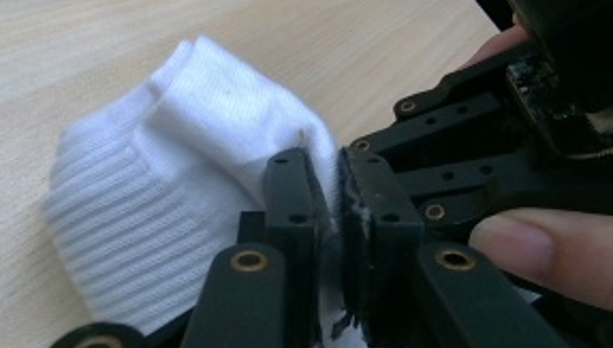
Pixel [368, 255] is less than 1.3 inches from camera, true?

no

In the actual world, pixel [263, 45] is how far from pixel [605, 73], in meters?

0.151 meters

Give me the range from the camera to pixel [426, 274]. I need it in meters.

0.064 meters

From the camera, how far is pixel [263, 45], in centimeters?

22.0 centimeters

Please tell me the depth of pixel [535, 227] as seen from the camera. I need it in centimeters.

11.3 centimeters

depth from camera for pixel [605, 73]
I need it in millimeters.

103 millimeters

